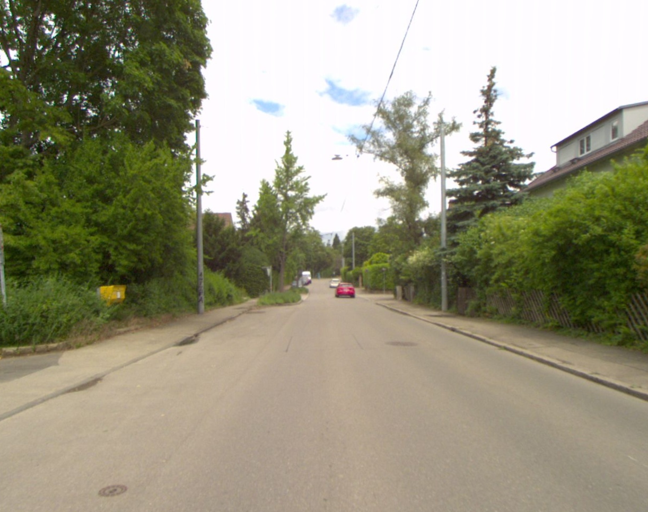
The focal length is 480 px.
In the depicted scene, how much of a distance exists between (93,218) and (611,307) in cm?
1395

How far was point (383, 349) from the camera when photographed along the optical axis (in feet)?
38.0

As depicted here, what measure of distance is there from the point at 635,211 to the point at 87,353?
1252 cm

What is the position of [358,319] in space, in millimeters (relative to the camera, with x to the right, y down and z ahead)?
(1439, 2720, 20445)

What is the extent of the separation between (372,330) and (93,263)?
29.1 feet

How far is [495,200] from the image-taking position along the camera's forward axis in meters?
23.2

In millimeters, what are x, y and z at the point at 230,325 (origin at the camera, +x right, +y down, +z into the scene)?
(-3766, 2794, 19000)

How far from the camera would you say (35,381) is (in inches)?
331

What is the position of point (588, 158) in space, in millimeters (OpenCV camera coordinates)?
(13794, -5043, 26050)

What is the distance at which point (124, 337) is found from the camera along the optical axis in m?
13.9

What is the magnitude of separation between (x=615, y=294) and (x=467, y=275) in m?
9.12

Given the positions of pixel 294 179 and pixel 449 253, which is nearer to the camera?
pixel 449 253

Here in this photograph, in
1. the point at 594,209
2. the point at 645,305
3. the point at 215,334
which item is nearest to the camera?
the point at 645,305

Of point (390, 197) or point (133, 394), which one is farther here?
point (390, 197)

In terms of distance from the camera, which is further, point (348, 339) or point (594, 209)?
point (348, 339)

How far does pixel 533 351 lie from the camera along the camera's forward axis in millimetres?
10861

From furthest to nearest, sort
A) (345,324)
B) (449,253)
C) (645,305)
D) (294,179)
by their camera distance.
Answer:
(294,179) > (449,253) > (345,324) > (645,305)

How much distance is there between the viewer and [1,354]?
33.0 feet

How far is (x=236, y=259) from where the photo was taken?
1409 inches

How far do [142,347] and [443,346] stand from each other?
7.80 meters

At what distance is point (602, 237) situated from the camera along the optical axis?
10.1 m

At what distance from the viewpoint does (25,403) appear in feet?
22.7

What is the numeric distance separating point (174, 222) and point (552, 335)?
11.8 m
